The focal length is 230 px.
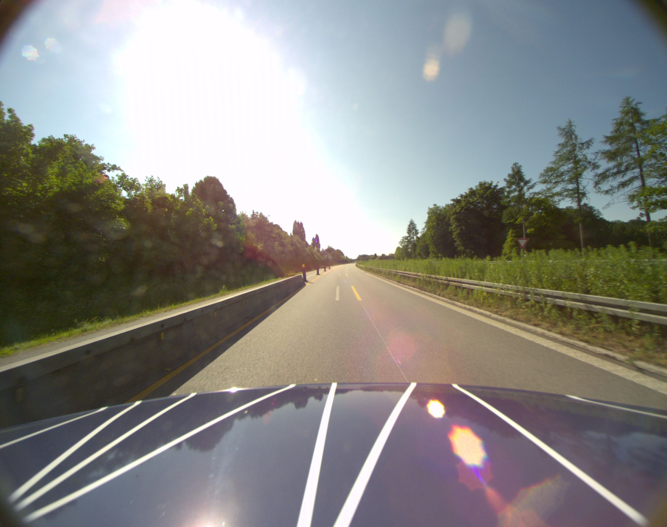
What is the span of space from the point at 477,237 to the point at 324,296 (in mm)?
32169

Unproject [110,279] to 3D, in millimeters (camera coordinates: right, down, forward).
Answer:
(-11593, 670, 12103)

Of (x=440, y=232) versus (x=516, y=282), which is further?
(x=440, y=232)

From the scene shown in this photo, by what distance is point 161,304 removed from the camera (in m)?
12.3

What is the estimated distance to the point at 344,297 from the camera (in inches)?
432

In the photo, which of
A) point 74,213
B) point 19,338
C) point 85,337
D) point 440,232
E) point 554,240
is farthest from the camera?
point 440,232

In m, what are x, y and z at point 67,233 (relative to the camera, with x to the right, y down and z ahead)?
(-12.56, -1.54, 10.99)

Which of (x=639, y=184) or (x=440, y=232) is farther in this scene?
(x=440, y=232)

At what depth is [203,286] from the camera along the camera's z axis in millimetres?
17502

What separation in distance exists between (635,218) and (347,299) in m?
22.3

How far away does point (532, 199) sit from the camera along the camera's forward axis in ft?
85.8

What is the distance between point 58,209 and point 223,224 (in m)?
16.0

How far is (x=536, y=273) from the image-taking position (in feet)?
18.9

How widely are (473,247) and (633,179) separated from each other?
18810 mm

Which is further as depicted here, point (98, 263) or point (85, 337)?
point (98, 263)

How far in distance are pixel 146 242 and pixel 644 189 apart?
3297cm

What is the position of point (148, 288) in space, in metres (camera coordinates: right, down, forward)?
(-10.31, 1.24, 12.94)

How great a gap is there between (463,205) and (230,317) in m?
39.7

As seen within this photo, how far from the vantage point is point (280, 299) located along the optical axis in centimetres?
1077

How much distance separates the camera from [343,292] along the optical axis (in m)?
13.1

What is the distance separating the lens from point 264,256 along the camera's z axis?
34.4 meters

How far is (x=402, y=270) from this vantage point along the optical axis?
17582 millimetres

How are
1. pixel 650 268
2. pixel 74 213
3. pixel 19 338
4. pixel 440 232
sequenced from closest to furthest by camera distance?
pixel 650 268
pixel 19 338
pixel 74 213
pixel 440 232
